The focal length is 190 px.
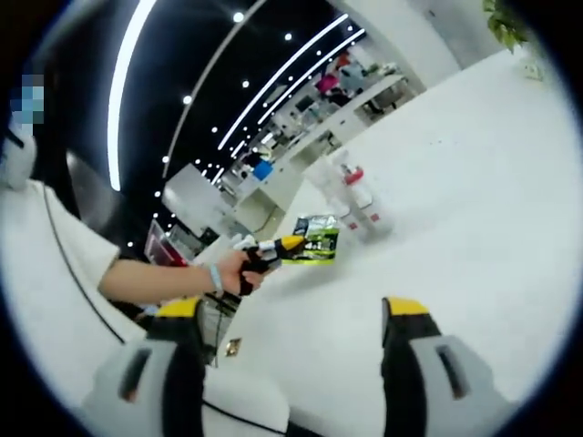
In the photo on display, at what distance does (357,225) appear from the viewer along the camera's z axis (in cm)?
34.8

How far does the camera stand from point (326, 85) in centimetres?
392.9

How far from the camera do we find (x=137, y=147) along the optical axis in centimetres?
224.2

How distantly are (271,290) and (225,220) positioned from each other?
4228mm

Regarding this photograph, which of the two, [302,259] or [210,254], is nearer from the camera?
[302,259]

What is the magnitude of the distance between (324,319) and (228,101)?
469.4cm

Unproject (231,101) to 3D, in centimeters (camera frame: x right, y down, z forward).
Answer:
(-145.9, -276.0, 379.1)

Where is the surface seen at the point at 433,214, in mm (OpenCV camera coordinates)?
(242, -4, 265)

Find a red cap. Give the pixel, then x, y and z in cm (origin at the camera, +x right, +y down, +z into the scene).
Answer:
[352, 177], at (10.5, -7.0, 31.8)

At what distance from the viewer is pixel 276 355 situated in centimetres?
30.2

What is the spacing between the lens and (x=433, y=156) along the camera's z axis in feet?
1.155

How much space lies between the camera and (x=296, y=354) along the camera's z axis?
27.4cm

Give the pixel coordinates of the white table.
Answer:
(474, 182)

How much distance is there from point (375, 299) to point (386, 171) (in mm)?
376

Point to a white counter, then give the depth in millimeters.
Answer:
[301, 164], 2849 millimeters

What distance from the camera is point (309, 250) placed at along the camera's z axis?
383 mm

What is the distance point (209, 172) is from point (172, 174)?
1.062 meters

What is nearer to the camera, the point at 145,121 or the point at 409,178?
the point at 409,178

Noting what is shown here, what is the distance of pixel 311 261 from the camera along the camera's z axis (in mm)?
372

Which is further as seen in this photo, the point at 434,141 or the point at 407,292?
the point at 434,141
